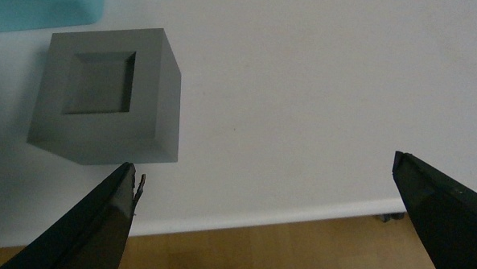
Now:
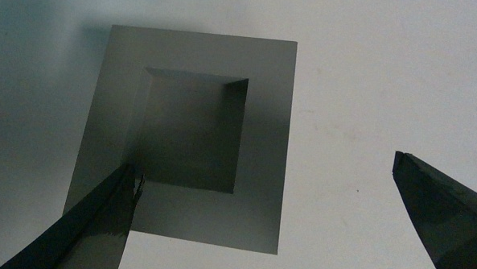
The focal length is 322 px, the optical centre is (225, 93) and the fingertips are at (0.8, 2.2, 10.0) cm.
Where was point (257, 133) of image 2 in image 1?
[142, 78]
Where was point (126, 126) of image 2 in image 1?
[64, 89]
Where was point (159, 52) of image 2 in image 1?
[82, 45]
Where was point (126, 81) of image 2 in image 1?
[63, 63]
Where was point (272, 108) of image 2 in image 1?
[150, 64]
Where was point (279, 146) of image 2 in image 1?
[154, 83]
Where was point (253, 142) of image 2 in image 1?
[140, 83]
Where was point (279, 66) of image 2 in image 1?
[153, 42]
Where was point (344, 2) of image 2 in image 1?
[218, 13]
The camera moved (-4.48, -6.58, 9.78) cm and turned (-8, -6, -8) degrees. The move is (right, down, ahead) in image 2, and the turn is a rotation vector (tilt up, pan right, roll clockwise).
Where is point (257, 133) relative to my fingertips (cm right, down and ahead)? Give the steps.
In image 1: (142, 78)
Lens distortion: small
With the camera's turn undone = (142, 78) rotated by (8, 6, 8) degrees = (182, 24)
Parallax in y = 24 - 133 = -109 px
Pixels from centre = 24 - 93 = -69 px
Depth = (focal length * move down - pixels from centre * move ahead) / parallax = (322 * (-6.58) - (-69) * 9.78) / (-109) = (-2118.76 - (-674.82)) / (-109) = -1443.94 / (-109) = 13.2 cm
Right of the camera = (x - centre x) * depth / focal length = (257 - 225) * 13.2 / 322 = 1.3 cm
Down from the camera = (y - centre y) * depth / focal length = (133 - 93) * 13.2 / 322 = 1.6 cm
Offset = (right, down, depth) - fingertips = (1.3, 1.6, 13.2) - (0.8, 2.2, 10.0) = (0.5, -0.6, 3.2) cm
Between the fingers? no
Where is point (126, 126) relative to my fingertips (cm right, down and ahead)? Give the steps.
In image 1: (64, 89)
Lens distortion: small
With the camera's turn undone = (64, 89) rotated by (8, 6, 8) degrees = (107, 25)
Parallax in y = 25 - 126 = -101 px
Pixels from centre = 25 - 93 = -68 px
Depth = (focal length * move down - pixels from centre * move ahead) / parallax = (322 * (-6.58) - (-68) * 9.78) / (-101) = (-2118.76 - (-665.04)) / (-101) = -1453.72 / (-101) = 14.4 cm
Right of the camera = (x - centre x) * depth / focal length = (126 - 225) * 14.4 / 322 = -4.4 cm
Down from the camera = (y - centre y) * depth / focal length = (126 - 93) * 14.4 / 322 = 1.5 cm
Offset = (right, down, depth) - fingertips = (-4.4, 1.5, 14.4) - (0.8, 2.2, 10.0) = (-5.2, -0.7, 4.4) cm
Between the fingers? no
